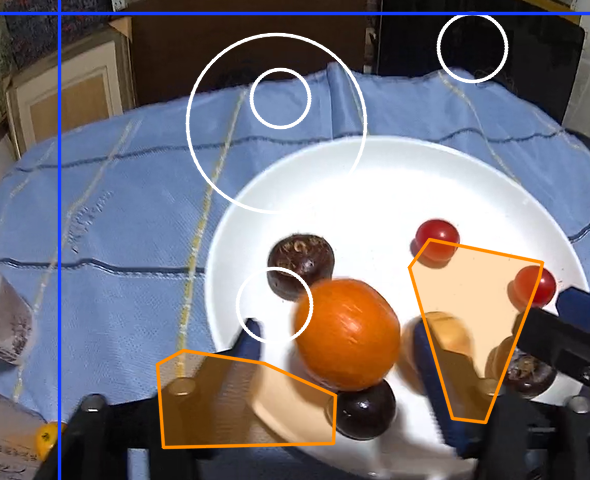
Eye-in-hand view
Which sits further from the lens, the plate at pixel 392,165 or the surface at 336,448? plate at pixel 392,165
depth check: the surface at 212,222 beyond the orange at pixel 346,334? yes
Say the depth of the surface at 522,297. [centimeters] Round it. 17
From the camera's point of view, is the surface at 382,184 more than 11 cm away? yes
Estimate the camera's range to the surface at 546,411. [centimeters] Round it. 6
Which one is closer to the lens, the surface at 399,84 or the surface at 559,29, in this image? surface at 399,84
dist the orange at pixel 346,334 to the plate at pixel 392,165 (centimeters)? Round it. 19
